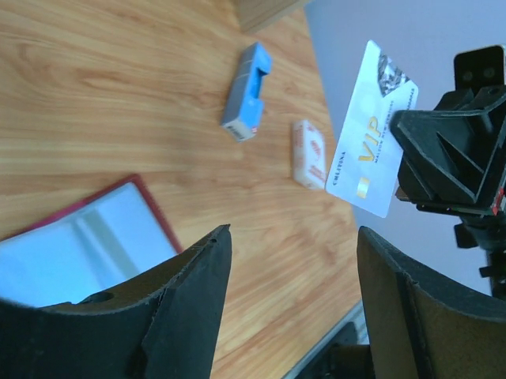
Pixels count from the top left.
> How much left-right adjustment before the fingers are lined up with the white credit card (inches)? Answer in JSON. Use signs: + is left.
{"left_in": -1.5}
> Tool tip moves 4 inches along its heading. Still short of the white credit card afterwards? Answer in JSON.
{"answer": false}
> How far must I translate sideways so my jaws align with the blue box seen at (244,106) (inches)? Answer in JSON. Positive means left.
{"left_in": 2.6}
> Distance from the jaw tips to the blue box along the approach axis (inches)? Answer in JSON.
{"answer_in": 11.1}
